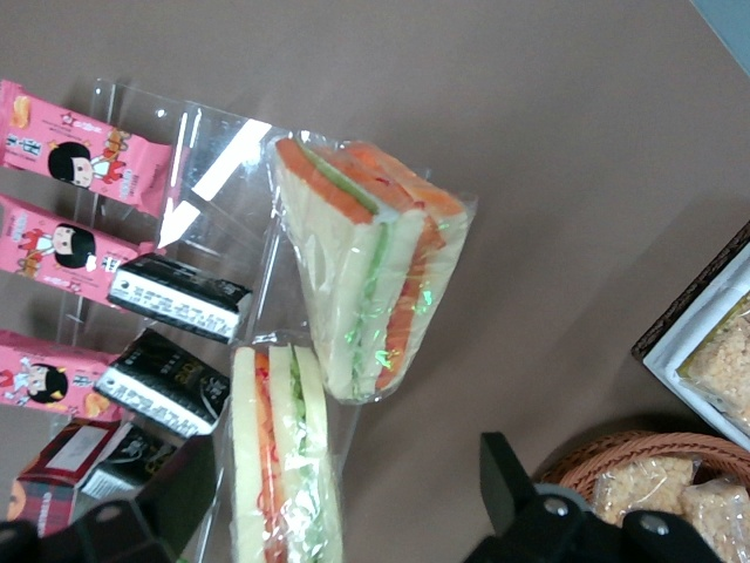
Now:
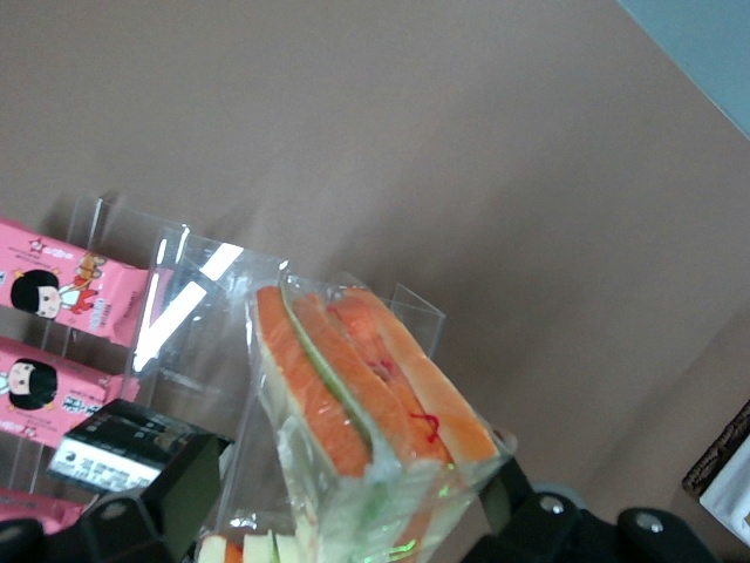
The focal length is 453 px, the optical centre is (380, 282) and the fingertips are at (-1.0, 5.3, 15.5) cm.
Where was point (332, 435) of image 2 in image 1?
[347, 207]
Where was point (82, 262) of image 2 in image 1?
[110, 135]
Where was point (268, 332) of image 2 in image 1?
[290, 163]
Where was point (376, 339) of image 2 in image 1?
[377, 167]
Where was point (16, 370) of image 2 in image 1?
[59, 232]
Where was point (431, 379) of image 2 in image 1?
[422, 180]
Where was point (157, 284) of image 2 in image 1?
[179, 158]
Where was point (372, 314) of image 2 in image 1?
[373, 154]
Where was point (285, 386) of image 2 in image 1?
[309, 189]
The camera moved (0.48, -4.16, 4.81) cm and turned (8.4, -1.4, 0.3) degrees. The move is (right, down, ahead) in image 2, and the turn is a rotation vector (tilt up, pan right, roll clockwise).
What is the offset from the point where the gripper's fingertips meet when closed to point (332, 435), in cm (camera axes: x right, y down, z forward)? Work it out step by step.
Match in image 1: (347, 207)
Lens distortion: small
With the camera's turn undone = (347, 207) rotated by (-8.4, 1.4, -0.3) degrees = (358, 274)
Disparity in y = 274 - 435 = -161 px
Pixels from centre = 274 - 282 = -8 px
Depth = (focal length * move down - pixels from centre * move ahead) / disparity = (453 * (-4.16) - (-8) * 4.81) / (-161) = (-1884.48 - (-38.48)) / (-161) = -1846 / (-161) = 11.5 cm
Right of the camera = (x - centre x) * depth / focal length = (332 - 380) * 11.5 / 453 = -1.2 cm
Down from the camera = (y - centre y) * depth / focal length = (435 - 282) * 11.5 / 453 = 3.9 cm
Offset = (right, down, depth) - fingertips = (-1.2, 3.9, 11.5) - (-1.0, 5.3, 15.5) = (-0.2, -1.4, -4.0) cm
Is that point where the fingertips would close? no
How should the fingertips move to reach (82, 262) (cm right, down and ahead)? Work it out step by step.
Match in image 1: (110, 135)
Lens distortion: small
With the camera's turn undone = (110, 135) rotated by (-8.4, 1.4, -0.3) degrees = (133, 208)
Disparity in y = 208 - 262 = -54 px
Pixels from centre = 208 - 282 = -74 px
Depth = (focal length * move down - pixels from centre * move ahead) / disparity = (453 * (-4.16) - (-74) * 4.81) / (-54) = (-1884.48 - (-355.94)) / (-54) = -1528.54 / (-54) = 28.3 cm
Right of the camera: about -18.8 cm
Down from the camera: about -1.3 cm
Offset = (right, down, depth) - fingertips = (-18.8, -1.3, 28.3) - (-1.0, 5.3, 15.5) = (-17.8, -6.6, 12.8) cm
Is that point where the fingertips would close? no
